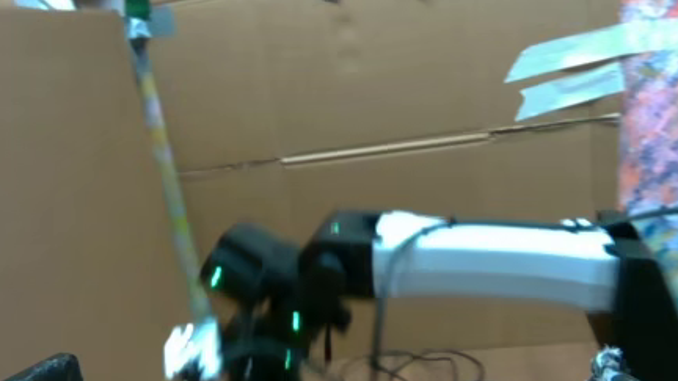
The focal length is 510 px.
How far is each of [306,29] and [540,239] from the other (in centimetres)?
62.1

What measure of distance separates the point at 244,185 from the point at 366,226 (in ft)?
1.922

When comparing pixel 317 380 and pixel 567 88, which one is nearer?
pixel 567 88

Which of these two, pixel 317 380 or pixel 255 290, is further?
pixel 317 380

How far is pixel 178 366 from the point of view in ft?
1.547

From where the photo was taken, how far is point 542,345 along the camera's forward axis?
3.300 feet

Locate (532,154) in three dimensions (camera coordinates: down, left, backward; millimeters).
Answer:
(-63, -341, -899)

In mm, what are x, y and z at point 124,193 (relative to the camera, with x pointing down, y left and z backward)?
(6, 350, -832)

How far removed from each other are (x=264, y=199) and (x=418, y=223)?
59.2cm

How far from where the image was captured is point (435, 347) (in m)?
1.039

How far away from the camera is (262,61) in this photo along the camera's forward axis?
3.010 ft

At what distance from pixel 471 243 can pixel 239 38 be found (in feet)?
2.157

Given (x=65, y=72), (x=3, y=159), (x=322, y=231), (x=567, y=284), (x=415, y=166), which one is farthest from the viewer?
(x=415, y=166)

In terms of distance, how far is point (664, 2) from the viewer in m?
0.806

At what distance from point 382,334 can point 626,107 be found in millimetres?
619

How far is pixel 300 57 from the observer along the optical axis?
906mm

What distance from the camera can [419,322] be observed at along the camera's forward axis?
1.026m

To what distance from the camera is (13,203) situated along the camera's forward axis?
1.980 ft

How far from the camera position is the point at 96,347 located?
72.1cm

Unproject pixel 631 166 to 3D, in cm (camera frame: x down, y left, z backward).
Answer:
(-4.1, -51.1, -88.7)

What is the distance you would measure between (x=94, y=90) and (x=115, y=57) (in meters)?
0.090

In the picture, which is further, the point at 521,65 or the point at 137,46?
the point at 137,46

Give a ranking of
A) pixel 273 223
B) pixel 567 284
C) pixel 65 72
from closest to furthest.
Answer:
1. pixel 567 284
2. pixel 65 72
3. pixel 273 223
